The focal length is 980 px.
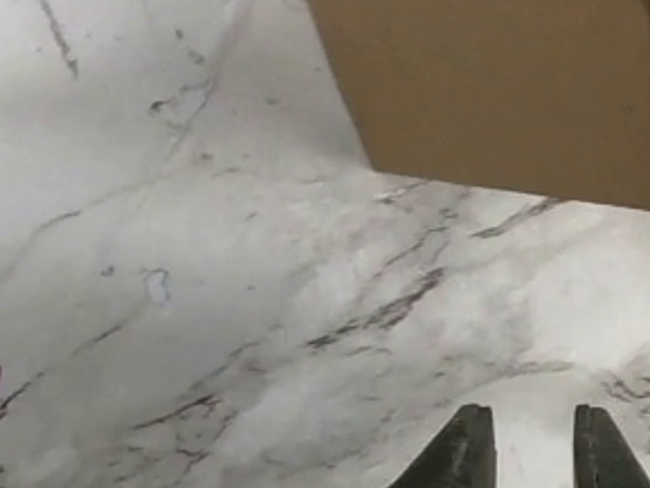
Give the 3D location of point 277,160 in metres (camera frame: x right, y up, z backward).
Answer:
(-0.007, 0.015, -0.181)

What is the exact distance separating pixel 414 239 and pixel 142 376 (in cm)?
5.6

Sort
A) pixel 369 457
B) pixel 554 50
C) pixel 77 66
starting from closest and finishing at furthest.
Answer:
pixel 554 50
pixel 77 66
pixel 369 457

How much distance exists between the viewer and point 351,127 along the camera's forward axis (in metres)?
0.186

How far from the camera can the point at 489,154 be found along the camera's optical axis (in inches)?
5.73

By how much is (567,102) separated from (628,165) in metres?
0.011

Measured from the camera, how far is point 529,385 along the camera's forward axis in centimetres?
21.0

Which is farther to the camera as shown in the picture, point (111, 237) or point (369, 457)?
point (369, 457)

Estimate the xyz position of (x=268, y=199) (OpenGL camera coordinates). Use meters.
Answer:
(-0.009, 0.008, -0.182)

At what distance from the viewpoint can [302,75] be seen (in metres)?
0.181

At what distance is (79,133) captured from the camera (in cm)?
16.9

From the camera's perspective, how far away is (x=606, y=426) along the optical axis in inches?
5.00

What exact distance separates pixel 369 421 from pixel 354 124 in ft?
0.191

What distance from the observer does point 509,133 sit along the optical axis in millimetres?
137

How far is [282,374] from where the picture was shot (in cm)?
18.8

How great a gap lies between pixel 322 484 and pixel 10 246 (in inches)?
2.78

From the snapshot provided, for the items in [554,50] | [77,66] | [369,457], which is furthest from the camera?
[369,457]

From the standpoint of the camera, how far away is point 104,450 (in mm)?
177

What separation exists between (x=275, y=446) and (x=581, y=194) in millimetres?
87

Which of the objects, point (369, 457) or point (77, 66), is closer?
point (77, 66)

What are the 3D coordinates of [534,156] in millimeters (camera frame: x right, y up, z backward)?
(29, 12, -135)

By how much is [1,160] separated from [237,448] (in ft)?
0.206

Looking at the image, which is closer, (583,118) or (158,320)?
(583,118)
